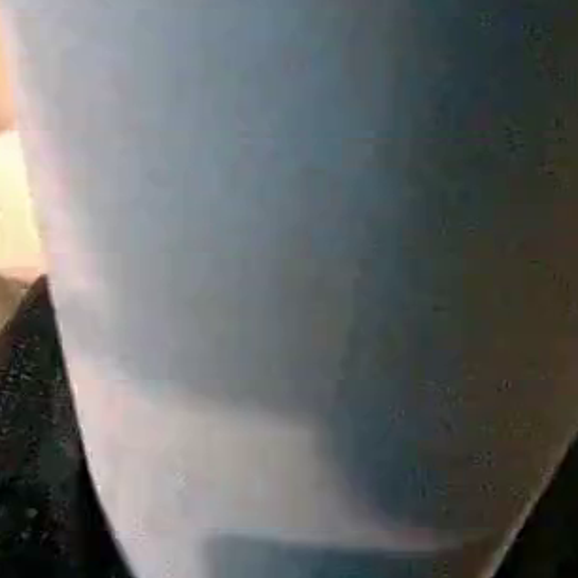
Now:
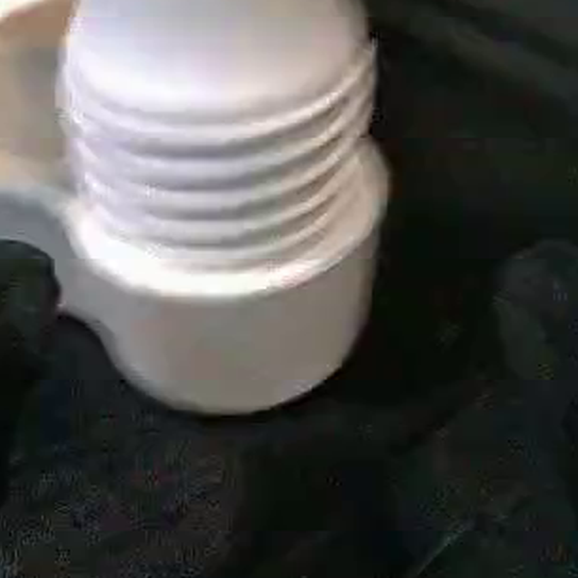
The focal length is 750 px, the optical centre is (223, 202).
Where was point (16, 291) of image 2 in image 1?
on the gripper
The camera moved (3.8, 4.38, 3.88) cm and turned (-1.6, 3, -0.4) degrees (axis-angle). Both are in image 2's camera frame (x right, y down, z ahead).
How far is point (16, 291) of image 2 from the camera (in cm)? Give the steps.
In image 1: it moves with the camera, so can't triangulate
Estimated depth ≈ 8.4 cm
